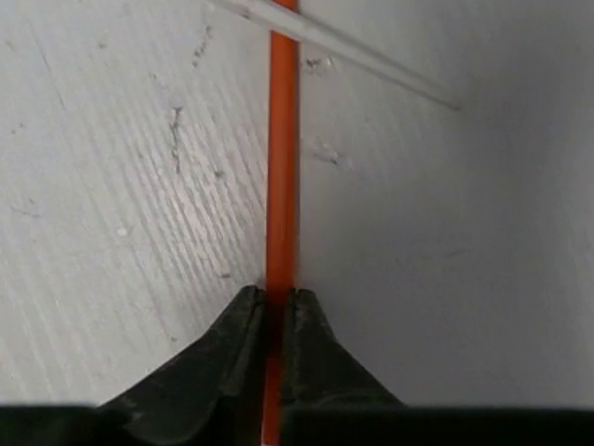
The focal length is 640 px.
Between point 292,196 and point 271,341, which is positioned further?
point 292,196

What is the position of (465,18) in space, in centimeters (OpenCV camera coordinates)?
(3.7, -4.5, 14.0)

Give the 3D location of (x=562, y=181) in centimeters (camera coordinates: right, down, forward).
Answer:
(6.0, -0.9, 14.2)

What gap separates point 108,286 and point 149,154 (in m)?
0.03

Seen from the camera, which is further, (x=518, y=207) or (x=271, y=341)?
(x=518, y=207)

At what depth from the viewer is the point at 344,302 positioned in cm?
14.9

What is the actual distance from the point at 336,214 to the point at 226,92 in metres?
0.04

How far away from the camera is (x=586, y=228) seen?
14.3 centimetres

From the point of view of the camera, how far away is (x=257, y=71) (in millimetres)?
145

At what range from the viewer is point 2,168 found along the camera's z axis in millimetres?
153

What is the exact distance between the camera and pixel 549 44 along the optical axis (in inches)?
5.47

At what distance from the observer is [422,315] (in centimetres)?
14.8

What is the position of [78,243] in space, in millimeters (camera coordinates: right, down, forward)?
(-53, 5, 153)

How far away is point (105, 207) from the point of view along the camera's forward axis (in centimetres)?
15.2

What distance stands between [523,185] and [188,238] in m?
0.08

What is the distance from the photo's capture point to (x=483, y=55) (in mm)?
140

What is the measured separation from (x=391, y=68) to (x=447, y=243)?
0.136 ft

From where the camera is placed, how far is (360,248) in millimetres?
148

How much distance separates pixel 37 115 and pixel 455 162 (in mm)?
99

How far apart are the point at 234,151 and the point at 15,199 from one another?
55 millimetres

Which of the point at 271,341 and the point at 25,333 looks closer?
the point at 271,341
